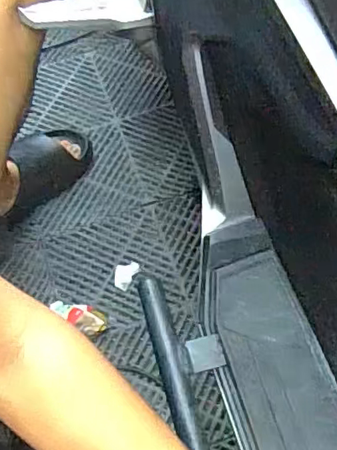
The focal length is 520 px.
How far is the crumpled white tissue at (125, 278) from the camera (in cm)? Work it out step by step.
Edge pixels: (125, 264), (125, 291)
True span ~ 4.4 cm
Span in pixels = 291 - 264 = 27 px
Distance from the camera = focal length * true span / span in pixels = 520 * 4.4 / 27 = 84.7 cm
